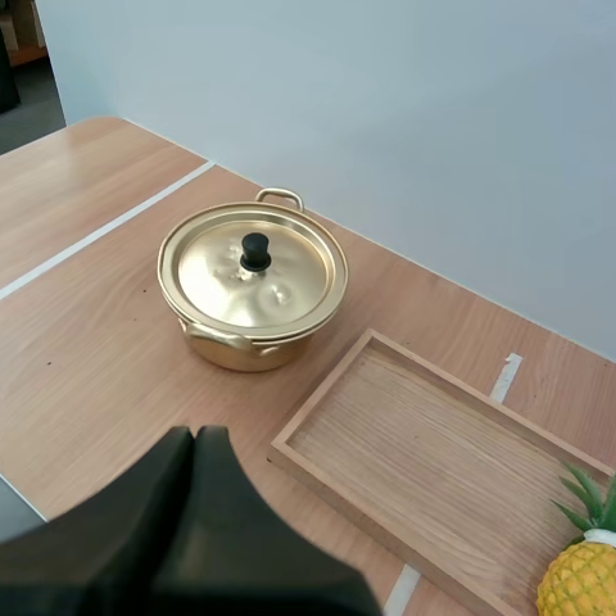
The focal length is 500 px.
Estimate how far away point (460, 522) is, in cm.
37.2
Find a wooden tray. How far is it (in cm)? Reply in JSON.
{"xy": [444, 457], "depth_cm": 40.8}
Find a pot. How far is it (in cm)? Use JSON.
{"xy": [253, 286], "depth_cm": 42.8}
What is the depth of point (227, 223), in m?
0.491
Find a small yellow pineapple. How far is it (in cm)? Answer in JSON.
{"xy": [596, 580], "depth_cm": 29.9}
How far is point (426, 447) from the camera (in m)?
0.413
